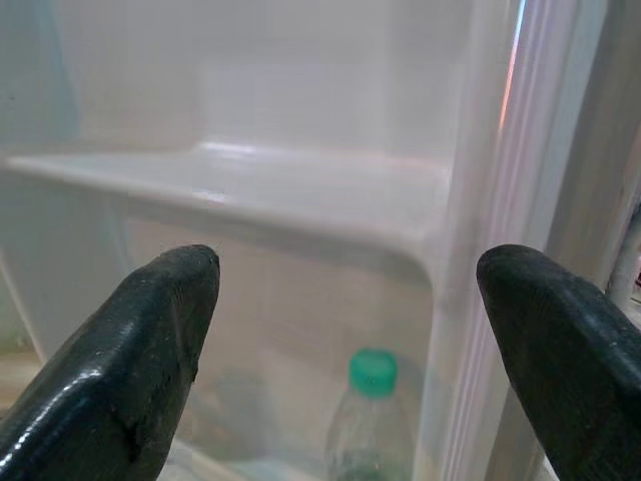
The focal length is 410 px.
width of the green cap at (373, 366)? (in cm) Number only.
2.8
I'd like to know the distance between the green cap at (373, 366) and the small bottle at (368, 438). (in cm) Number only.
5.8
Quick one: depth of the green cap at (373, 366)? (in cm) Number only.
24.3
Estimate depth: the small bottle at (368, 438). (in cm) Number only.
26.5
